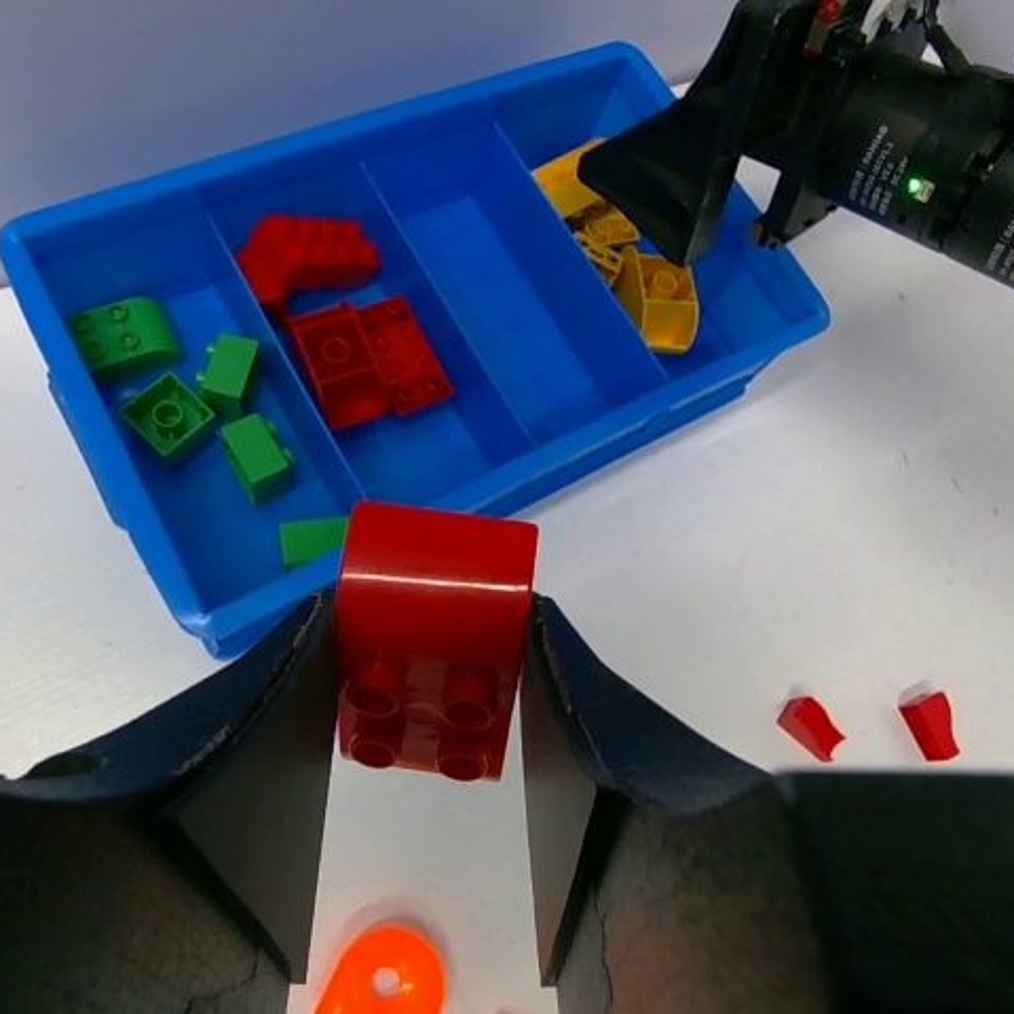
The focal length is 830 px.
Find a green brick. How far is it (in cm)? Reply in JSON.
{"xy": [258, 459], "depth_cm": 38.1}
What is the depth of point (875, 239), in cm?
56.2
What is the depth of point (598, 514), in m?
0.450
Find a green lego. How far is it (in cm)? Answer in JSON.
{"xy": [125, 336], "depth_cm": 40.0}
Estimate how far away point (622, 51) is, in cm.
45.2
